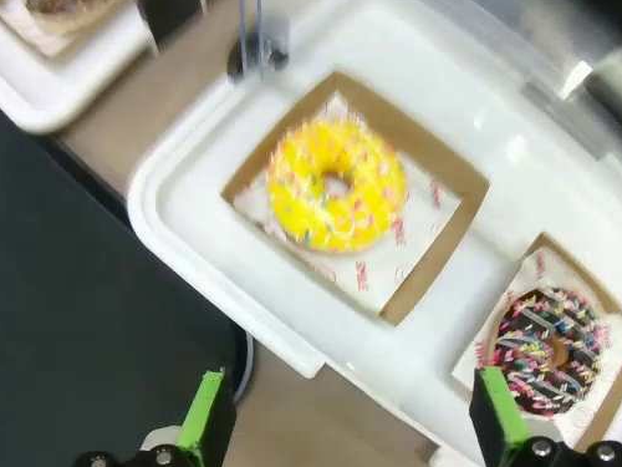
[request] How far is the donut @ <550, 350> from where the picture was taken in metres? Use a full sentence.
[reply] As far as I can tell, the donut @ <550, 350> is 0.269 m from the camera.
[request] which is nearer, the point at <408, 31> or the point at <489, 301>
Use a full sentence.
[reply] Of the two, the point at <408, 31> and the point at <489, 301>, the one nearest the camera is the point at <489, 301>.
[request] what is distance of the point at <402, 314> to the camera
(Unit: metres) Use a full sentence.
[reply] The distance from the camera to the point at <402, 314> is 0.282 m.
